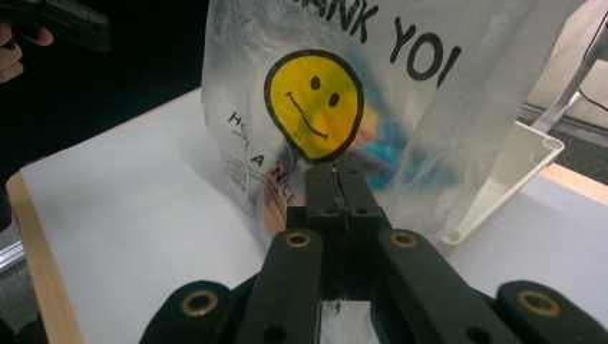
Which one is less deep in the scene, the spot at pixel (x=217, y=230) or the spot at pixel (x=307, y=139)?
The spot at pixel (x=307, y=139).
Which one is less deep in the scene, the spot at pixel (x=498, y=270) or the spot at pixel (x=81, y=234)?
The spot at pixel (x=498, y=270).
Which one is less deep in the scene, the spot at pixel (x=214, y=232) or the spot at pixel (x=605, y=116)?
The spot at pixel (x=214, y=232).
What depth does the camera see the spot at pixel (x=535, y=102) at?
About 150.1 cm.
